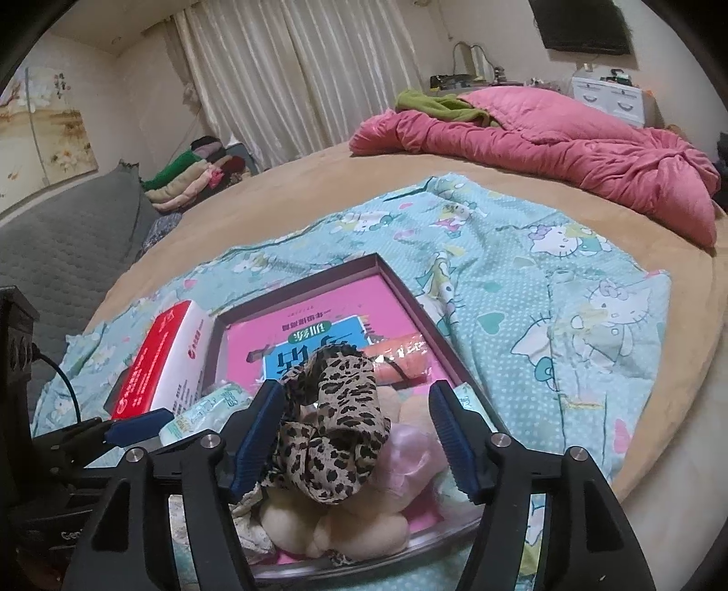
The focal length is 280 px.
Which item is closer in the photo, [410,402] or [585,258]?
[410,402]

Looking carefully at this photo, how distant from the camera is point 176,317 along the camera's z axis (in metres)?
0.272

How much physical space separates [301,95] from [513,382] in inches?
115.43

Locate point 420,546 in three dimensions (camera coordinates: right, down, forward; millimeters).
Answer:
(35, 133, 115)

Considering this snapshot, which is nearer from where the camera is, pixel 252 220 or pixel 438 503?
pixel 438 503

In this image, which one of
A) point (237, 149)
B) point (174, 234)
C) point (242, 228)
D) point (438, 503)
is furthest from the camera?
point (237, 149)

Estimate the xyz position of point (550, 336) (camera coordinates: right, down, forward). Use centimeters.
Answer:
(17.1, 2.3, 20.9)

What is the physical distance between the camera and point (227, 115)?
195.8 centimetres

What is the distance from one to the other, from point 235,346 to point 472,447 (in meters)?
0.308

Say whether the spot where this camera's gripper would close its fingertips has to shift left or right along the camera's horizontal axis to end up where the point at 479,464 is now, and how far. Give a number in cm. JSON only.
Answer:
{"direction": "right", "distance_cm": 3.3}

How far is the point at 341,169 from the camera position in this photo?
3.046 ft

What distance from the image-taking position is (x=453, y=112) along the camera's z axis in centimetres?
73.9

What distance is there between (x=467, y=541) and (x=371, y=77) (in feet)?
10.664

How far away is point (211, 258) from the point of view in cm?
60.8

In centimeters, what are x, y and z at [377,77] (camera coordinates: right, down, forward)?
(19.6, -242.4, 215.9)

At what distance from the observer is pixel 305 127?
7.550 ft

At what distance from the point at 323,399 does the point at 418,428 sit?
5.0 centimetres

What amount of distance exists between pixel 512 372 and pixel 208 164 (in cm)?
208.2

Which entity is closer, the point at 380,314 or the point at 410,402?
the point at 410,402

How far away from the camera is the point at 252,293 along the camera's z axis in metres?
0.430

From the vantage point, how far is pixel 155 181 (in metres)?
1.410

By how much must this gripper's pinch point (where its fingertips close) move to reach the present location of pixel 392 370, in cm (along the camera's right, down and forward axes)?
(2.7, 1.2, 9.7)

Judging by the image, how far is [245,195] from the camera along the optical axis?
109.4 cm

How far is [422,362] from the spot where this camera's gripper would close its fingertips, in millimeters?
110

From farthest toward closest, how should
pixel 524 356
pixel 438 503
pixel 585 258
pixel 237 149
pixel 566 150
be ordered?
pixel 237 149
pixel 566 150
pixel 585 258
pixel 524 356
pixel 438 503

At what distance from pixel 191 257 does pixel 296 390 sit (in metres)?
0.718

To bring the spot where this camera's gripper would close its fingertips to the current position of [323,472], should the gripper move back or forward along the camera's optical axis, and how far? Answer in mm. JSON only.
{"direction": "back", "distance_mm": 27}
